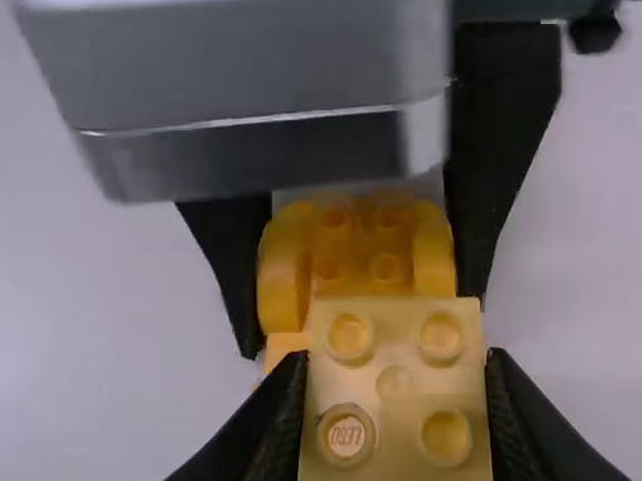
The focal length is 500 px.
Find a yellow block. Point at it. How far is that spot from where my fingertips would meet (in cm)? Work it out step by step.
Where the fingertips would meet: pixel (398, 378), depth ≈ 9.5 cm
Yellow block: pixel (395, 412), depth ≈ 8.4 cm
Forward = object depth - fingertip depth = 8.4 - 9.5 = -1.1 cm
Right of the fingertips ≈ -0.1 cm
Down from the fingertips ≈ 0.2 cm
Distance = √(forward² + right² + down²) = √((-1.1)² + (-0.1)² + 0.2²) = 1.1 cm
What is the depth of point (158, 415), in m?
0.149
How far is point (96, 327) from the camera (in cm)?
16.0
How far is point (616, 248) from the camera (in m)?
0.172
